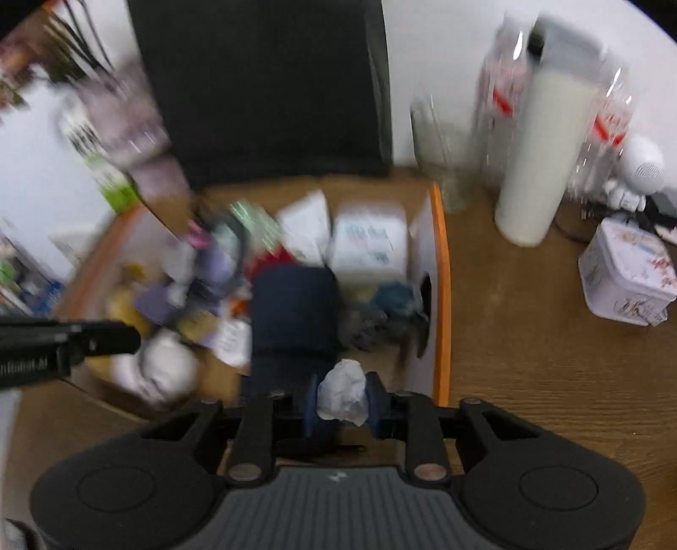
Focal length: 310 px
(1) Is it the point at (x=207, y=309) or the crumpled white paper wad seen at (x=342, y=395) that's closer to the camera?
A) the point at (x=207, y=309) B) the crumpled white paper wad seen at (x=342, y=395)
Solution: B
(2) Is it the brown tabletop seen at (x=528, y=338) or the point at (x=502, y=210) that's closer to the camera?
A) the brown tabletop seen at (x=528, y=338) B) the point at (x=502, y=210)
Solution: A
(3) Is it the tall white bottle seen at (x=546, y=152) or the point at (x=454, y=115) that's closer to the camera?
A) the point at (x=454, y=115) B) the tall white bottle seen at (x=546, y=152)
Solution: B
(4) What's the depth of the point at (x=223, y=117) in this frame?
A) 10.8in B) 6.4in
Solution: A
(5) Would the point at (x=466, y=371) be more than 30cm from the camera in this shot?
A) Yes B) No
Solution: B
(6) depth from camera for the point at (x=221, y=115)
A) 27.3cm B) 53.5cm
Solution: A
